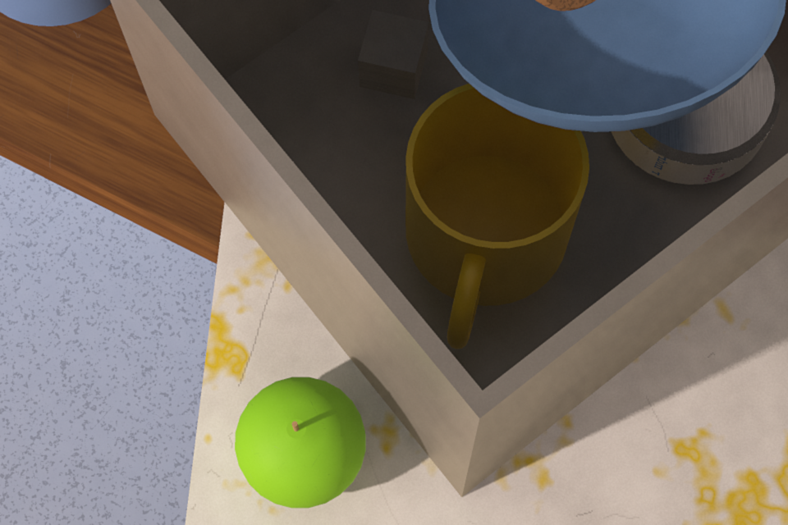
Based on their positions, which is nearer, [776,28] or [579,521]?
[776,28]

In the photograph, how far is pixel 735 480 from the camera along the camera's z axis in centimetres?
68.7

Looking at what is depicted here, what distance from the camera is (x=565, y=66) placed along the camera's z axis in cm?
66.2

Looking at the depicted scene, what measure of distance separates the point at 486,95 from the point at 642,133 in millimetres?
124

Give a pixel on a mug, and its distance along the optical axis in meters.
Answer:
(491,199), 0.729 meters

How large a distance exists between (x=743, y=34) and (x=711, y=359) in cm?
16.6

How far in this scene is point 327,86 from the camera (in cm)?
75.5

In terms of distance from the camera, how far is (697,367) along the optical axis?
2.317ft

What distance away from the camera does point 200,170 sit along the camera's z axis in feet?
2.421

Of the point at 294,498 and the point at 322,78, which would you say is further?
the point at 322,78

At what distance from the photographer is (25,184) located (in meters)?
1.723

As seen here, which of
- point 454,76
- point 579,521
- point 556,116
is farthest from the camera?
point 454,76

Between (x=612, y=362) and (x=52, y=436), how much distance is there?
1.092 metres

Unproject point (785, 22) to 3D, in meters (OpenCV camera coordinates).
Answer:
(0.213, -0.130, 0.766)

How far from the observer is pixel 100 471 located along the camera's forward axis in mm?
1606

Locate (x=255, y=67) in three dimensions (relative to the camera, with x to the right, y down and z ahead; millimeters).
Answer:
(-74, -105, 759)

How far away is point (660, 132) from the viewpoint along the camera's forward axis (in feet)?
2.320

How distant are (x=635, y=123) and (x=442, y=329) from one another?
16.5 centimetres
